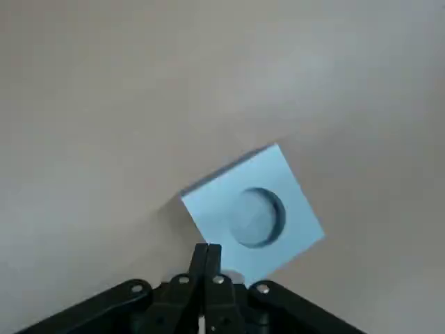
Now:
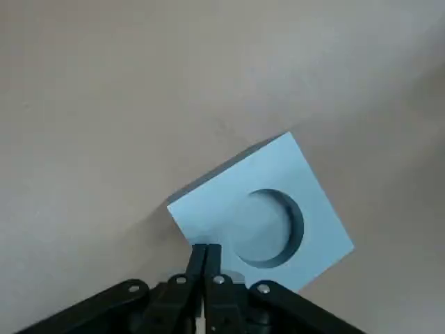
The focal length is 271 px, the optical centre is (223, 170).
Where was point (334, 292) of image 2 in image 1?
[314, 276]
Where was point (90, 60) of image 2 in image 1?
[120, 79]
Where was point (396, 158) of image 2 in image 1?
[370, 166]
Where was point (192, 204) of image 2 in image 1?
[202, 197]
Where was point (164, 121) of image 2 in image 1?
[178, 130]
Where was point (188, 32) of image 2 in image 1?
[201, 57]
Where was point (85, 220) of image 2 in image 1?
[112, 208]
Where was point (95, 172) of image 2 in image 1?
[121, 169]
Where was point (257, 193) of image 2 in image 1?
[250, 190]
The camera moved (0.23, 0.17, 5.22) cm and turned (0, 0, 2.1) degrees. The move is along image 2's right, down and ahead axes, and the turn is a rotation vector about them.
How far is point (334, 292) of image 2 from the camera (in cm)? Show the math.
Same point in image 1: (314, 276)
Lens distortion: small
Corrected for the turn = (314, 276) rotated by (0, 0, -2.1) degrees = (318, 273)
Parallax in y = 273 - 292 = -19 px
Pixels from centre = 273 - 170 = 103 px
Depth = (focal length × move down - pixels from centre × move ahead) / parallax = (271 × 0.17 - 103 × 5.22) / (-19) = (46.07 - 537.66) / (-19) = -491.59 / (-19) = 25.9 cm
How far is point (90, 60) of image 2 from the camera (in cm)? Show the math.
Same point in image 1: (120, 79)
Lens distortion: small
Corrected for the turn = (120, 79) rotated by (0, 0, -2.1) degrees = (117, 83)
Parallax in x = 117 - 90 = 27 px
Pixels from centre = 117 - 223 = -106 px
Depth = (focal length × move right - pixels from centre × move ahead) / parallax = (271 × 0.23 - (-106) × 5.22) / 27 = (62.33 - (-553.32)) / 27 = 615.65 / 27 = 22.8 cm
